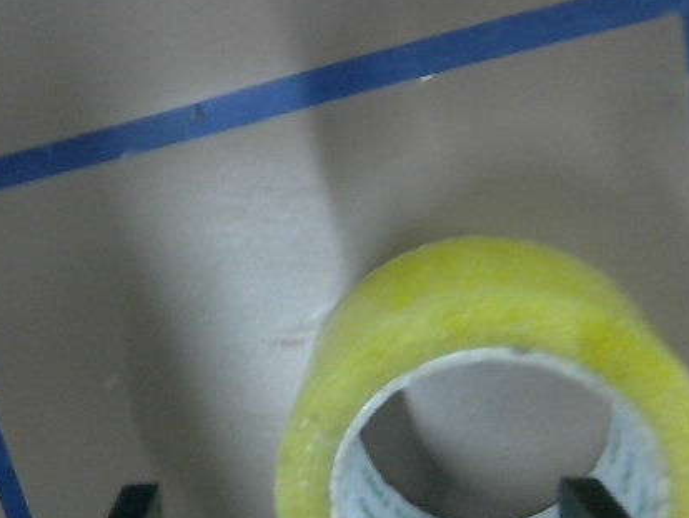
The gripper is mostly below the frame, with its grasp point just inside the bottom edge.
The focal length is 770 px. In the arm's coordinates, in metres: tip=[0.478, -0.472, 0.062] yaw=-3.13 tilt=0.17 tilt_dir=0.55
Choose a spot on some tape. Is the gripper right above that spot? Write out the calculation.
Tape: at (460, 303)
Going straight down, the gripper lands at: (364, 457)
Error right in the image ≈ 0.021 m
Error up in the image ≈ 0.038 m
Image right, in the arm's axes = (cos(yaw), sin(yaw)) = (cos(-3.13), sin(-3.13)) = (-1.000, -0.012)
Image up, in the arm's axes = (-sin(yaw), cos(yaw)) = (0.012, -1.000)
Move = error right × image right + error up × image up = 0.021 × (-1.000, -0.012) + 0.038 × (0.012, -1.000) = (-0.021, -0.038) m
Target = tip + move = (0.478, -0.472) + (-0.021, -0.038) = (0.457, -0.510) m
Distance to move = √((-0.021)² + (-0.038)²) = 0.043 m
Lined up (within 0.02 m)? 0.043 ≥ 0.02, so no
